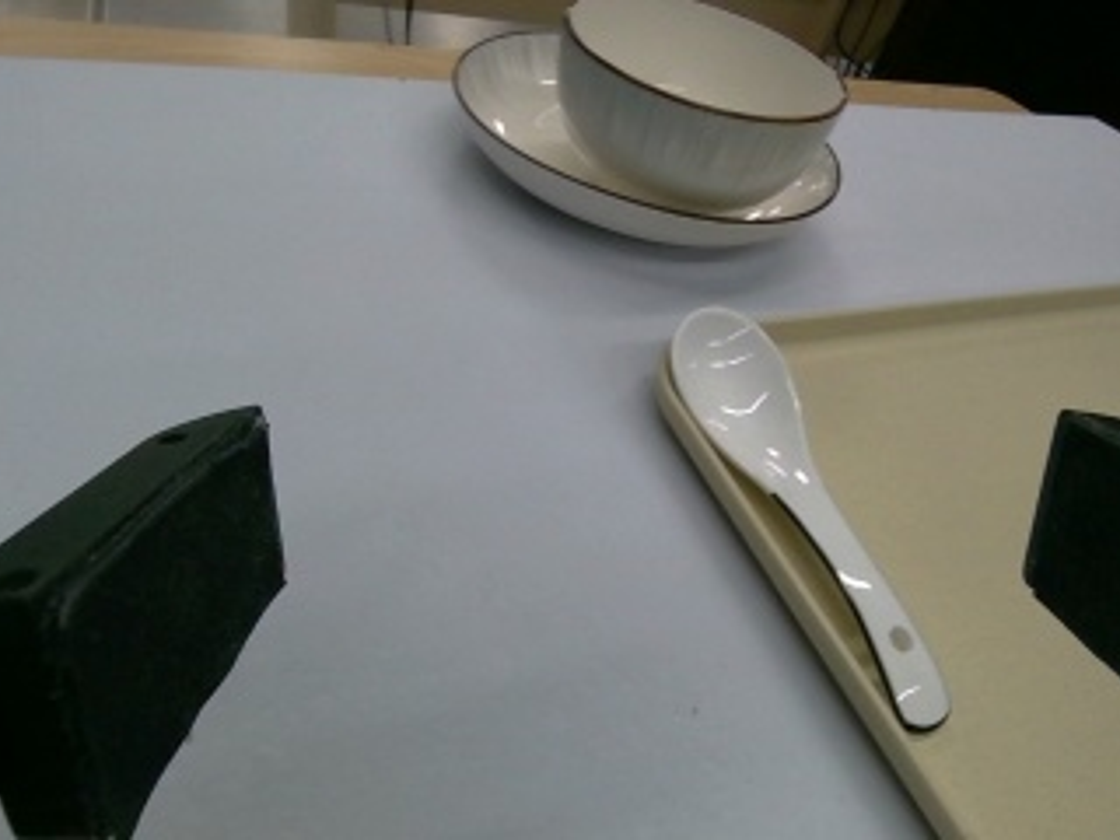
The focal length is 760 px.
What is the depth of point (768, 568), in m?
0.20
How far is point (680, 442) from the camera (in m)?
0.23
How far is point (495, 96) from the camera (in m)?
0.36
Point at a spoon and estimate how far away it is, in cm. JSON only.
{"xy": [729, 376], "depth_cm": 24.1}
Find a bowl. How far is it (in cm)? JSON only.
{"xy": [726, 78], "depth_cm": 34.0}
